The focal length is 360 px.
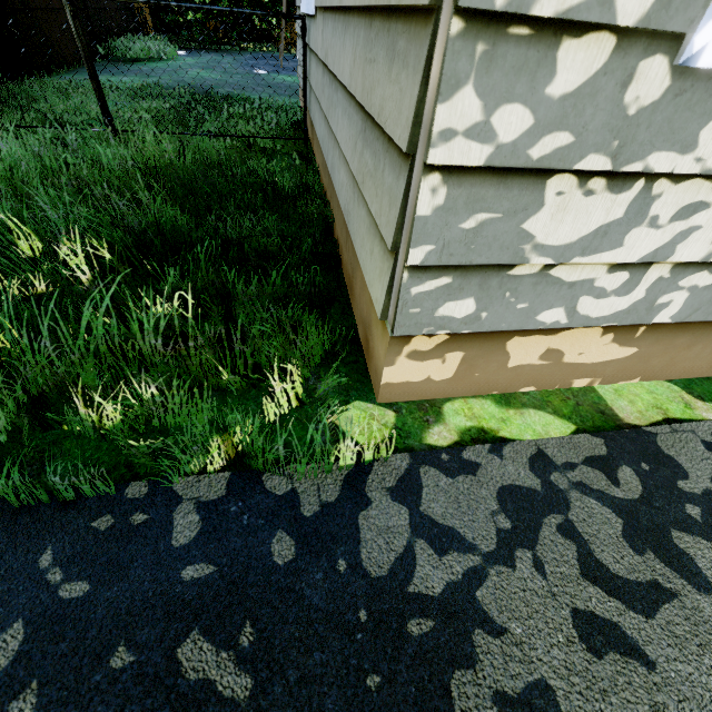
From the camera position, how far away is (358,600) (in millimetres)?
907

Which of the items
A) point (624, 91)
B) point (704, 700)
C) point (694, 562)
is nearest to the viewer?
point (624, 91)

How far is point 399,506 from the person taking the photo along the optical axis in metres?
1.08

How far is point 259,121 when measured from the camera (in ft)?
14.1

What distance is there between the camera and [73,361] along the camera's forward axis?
124cm

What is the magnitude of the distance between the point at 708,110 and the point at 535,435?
3.37ft

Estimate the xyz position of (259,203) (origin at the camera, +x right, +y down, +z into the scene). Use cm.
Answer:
(-64, -101, 235)

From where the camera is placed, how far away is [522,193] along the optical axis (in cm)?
88

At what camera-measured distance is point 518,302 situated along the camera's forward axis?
3.70 ft

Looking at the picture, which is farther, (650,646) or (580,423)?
(580,423)

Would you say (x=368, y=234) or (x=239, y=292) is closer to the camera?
(x=368, y=234)

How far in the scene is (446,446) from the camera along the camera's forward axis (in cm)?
129

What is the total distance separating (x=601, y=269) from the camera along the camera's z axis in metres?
1.10

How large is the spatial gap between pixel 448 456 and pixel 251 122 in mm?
4480

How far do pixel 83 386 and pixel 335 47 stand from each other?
1.94 metres

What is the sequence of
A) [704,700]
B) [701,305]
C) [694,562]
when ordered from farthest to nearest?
[701,305] → [694,562] → [704,700]

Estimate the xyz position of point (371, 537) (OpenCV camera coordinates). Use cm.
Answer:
(4, 52, 101)

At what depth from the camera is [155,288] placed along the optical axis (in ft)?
5.34

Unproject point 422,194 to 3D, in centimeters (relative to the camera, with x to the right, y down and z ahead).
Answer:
(16, -38, 84)

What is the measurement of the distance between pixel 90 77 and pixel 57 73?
13.6 ft

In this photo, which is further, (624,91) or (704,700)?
(704,700)

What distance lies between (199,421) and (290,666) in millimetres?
752

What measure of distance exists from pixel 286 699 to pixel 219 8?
4.34m
